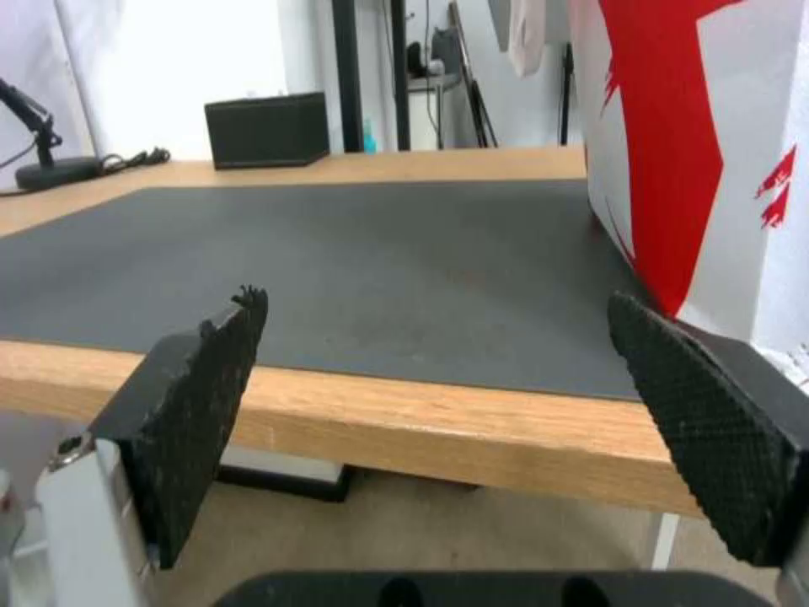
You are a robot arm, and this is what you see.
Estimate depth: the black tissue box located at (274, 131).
I'd estimate 77.4 centimetres.
